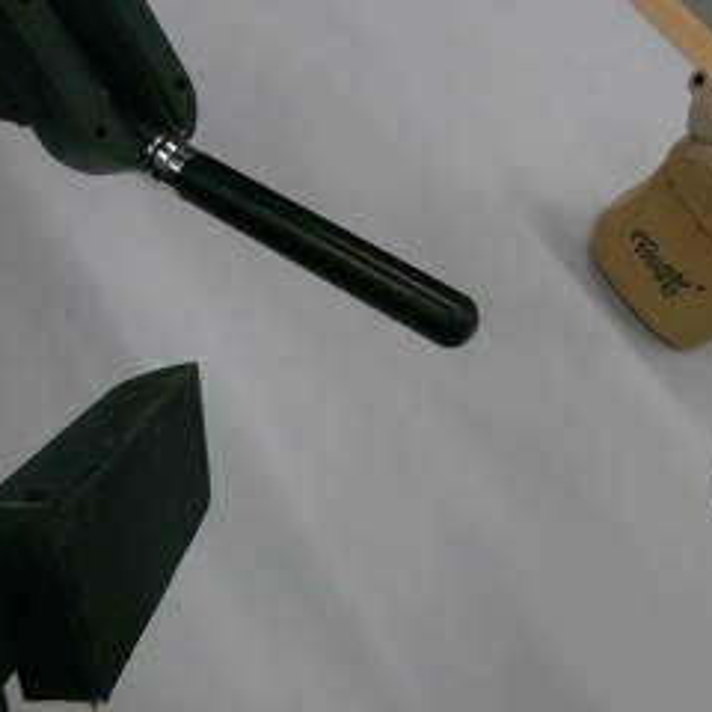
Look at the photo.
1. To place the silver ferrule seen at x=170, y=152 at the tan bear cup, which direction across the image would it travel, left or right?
right
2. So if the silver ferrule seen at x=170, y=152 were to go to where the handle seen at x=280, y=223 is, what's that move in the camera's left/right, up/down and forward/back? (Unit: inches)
right: 1.0 inches; down: 0.7 inches; back: 0.3 inches
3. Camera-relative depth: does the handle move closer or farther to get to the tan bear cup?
farther
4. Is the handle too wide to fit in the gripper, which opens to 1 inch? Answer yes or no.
no
